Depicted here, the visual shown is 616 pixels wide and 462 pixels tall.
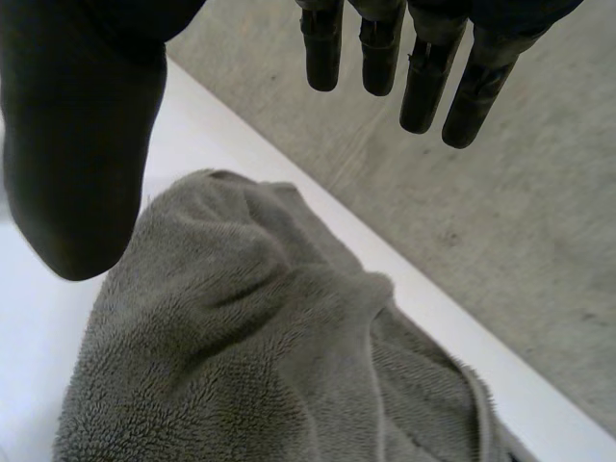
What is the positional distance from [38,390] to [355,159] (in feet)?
1.80

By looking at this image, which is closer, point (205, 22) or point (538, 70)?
point (538, 70)

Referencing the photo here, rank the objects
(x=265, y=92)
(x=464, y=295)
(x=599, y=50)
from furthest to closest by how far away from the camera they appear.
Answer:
(x=265, y=92) > (x=464, y=295) > (x=599, y=50)

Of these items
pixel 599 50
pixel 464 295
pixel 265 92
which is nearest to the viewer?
pixel 599 50

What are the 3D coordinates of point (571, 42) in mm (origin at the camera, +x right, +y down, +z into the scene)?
(342, -237, 481)

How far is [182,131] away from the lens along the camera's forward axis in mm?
549

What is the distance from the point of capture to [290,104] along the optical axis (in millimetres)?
694

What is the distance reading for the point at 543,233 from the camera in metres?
0.53

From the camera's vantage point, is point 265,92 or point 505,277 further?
point 265,92

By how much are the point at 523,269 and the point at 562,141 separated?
0.18 m

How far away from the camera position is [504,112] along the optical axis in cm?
53.0

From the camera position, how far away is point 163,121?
538 millimetres

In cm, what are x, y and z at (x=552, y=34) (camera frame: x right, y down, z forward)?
(32.4, -25.3, 48.9)

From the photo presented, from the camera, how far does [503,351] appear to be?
552mm

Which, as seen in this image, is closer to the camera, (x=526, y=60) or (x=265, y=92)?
(x=526, y=60)

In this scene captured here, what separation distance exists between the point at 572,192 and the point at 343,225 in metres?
0.32

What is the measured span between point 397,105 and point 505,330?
0.38 m

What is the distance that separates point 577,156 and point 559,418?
34.0 cm

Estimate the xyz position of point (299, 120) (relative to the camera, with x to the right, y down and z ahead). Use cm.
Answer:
(-0.9, -19.5, 69.0)

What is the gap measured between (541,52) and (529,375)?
1.458ft

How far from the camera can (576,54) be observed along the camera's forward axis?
48.1 centimetres

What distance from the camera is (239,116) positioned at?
2.454 ft

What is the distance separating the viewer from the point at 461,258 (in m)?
0.59
